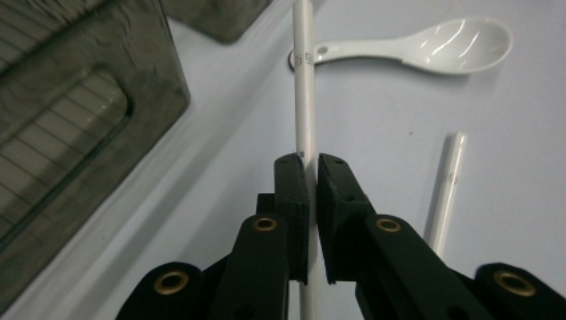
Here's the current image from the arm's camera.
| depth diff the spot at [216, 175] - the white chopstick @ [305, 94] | 4.8 centimeters. |
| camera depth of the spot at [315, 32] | 19.7 centimeters. |
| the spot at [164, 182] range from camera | 14.8 centimeters. |
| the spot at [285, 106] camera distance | 17.2 centimeters. |
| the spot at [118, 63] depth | 10.7 centimeters. |
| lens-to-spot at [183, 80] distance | 15.0 centimeters. |
